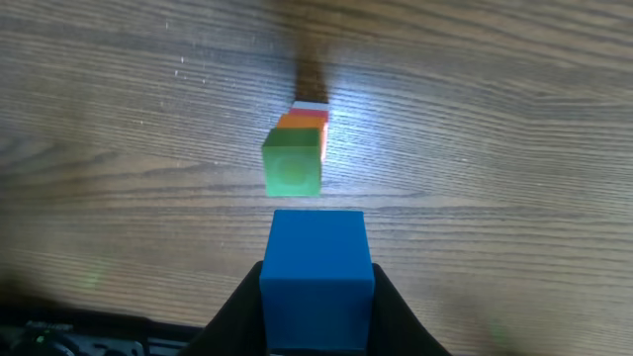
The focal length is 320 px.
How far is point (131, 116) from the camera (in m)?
0.251
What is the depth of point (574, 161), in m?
0.248
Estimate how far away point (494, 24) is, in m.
0.211
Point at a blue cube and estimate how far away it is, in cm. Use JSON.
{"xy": [321, 324], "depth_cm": 7.7}
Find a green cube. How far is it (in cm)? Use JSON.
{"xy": [291, 148], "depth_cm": 14.7}
